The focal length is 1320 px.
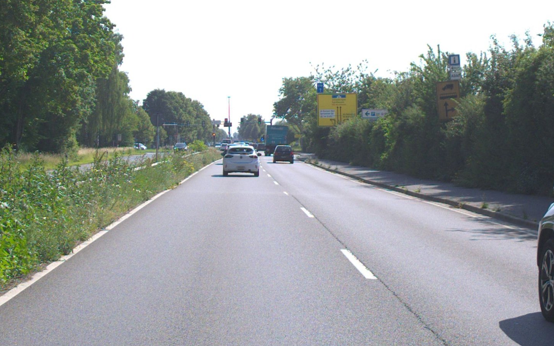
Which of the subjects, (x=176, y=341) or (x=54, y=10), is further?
(x=54, y=10)

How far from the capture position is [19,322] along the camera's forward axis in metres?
11.0

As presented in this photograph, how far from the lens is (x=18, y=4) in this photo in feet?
178

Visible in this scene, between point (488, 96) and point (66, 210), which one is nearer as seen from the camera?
point (66, 210)

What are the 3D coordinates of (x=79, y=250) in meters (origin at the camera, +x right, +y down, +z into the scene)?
(-2.62, 1.03, 17.39)

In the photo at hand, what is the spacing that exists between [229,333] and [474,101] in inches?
1480

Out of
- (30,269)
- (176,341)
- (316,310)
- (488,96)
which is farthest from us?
(488,96)

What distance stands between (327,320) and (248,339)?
1.24 metres

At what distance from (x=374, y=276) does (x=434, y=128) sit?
4246 centimetres

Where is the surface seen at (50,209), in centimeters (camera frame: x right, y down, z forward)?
(-298, 48, 1731)

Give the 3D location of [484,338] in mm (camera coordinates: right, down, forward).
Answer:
(1623, 1293, 10390)

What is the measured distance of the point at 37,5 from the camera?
5577 cm

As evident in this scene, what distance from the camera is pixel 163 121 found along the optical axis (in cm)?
5413

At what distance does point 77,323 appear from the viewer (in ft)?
35.8

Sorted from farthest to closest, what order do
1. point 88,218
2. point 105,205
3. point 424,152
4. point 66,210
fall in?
point 424,152 → point 105,205 → point 88,218 → point 66,210

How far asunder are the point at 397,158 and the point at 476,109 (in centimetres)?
2418

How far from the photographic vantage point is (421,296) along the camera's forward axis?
13151 mm

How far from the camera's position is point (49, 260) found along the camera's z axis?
15.7m

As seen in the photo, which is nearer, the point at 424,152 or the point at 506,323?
the point at 506,323

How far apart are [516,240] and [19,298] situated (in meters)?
10.5

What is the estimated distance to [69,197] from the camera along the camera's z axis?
1901cm

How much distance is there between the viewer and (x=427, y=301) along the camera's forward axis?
12743mm

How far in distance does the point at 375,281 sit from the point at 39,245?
12.1ft
